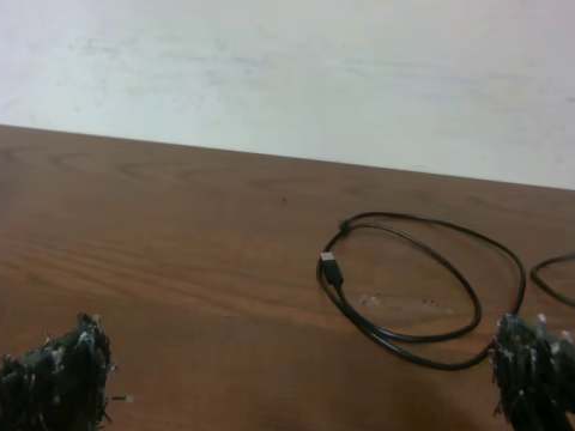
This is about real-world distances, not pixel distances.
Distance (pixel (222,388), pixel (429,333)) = 0.172 m
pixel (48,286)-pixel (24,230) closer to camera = pixel (48,286)
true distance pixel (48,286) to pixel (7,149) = 0.366 m
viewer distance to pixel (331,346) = 0.304 m
